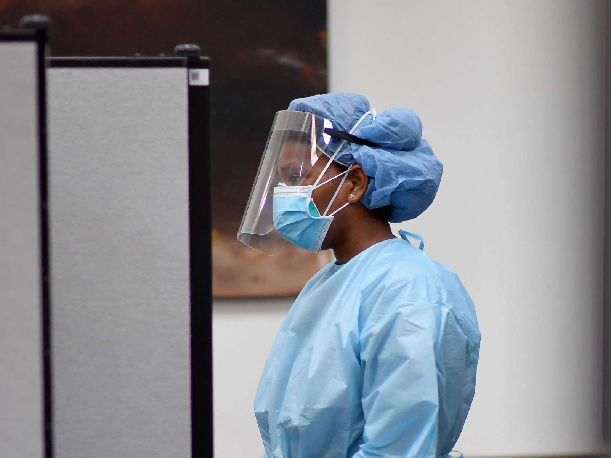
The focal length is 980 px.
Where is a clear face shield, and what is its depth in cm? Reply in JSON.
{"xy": [281, 170], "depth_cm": 163.9}
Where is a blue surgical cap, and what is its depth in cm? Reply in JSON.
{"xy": [387, 161], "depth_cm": 159.4}
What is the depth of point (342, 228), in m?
1.650
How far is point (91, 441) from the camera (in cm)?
131.4
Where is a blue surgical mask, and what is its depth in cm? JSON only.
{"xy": [303, 213], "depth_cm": 161.3}
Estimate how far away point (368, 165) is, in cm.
159.3
